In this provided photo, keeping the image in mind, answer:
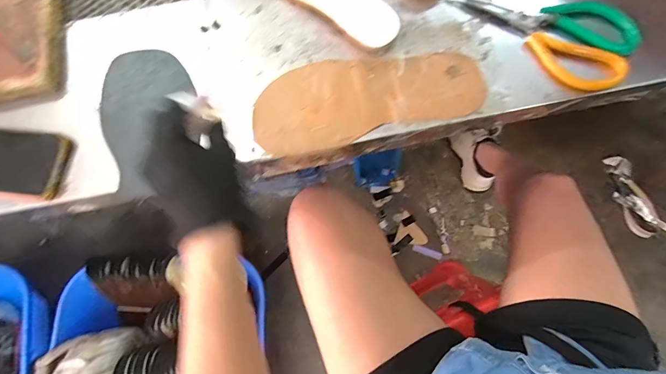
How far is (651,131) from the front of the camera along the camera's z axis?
105.1cm

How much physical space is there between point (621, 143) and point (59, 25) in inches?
54.32

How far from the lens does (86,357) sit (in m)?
0.759

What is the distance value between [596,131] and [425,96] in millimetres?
994

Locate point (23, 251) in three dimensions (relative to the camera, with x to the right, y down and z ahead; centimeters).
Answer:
(-99.6, 20.8, 113.8)

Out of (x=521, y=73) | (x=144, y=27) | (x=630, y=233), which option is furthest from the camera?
(x=630, y=233)

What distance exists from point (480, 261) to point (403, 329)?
0.657 metres

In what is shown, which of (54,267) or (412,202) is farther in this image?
(54,267)

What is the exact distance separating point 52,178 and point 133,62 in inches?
6.16

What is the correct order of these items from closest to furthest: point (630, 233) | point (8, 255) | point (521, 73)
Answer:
point (521, 73)
point (630, 233)
point (8, 255)

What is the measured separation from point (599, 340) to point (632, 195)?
859mm

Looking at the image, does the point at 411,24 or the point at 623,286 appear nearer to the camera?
the point at 411,24

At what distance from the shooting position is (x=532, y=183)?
24.79 inches

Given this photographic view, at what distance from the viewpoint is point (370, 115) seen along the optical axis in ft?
1.230

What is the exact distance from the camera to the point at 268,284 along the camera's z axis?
1.037m

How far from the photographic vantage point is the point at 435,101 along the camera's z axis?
0.370 m

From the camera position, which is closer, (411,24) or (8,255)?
(411,24)

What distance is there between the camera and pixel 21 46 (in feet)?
1.366

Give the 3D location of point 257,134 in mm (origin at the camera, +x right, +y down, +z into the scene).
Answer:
(-82, -57, 377)

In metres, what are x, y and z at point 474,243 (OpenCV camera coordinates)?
(0.418, 0.166, 1.012)

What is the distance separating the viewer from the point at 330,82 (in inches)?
15.27

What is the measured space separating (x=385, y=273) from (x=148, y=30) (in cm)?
43.4

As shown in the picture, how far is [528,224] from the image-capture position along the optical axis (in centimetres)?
53.6
